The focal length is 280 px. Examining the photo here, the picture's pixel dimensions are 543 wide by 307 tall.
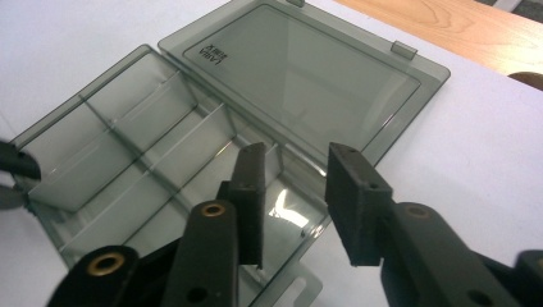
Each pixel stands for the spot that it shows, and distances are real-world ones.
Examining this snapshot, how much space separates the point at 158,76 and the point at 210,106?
0.061 m

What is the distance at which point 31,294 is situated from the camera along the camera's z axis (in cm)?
18.4

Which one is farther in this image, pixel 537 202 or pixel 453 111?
pixel 453 111

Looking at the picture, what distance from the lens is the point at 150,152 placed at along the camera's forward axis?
222mm

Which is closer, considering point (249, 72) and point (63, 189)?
point (63, 189)

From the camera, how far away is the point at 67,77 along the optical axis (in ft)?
0.903

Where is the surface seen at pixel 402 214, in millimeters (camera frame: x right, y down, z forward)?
(34, 15, 70)

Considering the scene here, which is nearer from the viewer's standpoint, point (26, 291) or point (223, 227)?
point (223, 227)

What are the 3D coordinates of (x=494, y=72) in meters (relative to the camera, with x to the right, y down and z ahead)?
(0.178, -0.065, 0.219)

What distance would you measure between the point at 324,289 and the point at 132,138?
0.550ft

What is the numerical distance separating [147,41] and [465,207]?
31.3 cm

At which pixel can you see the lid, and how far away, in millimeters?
(301, 77), 239 millimeters

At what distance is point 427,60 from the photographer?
23.1 centimetres

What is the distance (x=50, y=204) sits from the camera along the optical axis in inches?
7.18

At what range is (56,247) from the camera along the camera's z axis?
0.152m

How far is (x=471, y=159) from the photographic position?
19.0cm

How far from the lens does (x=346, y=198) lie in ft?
0.278
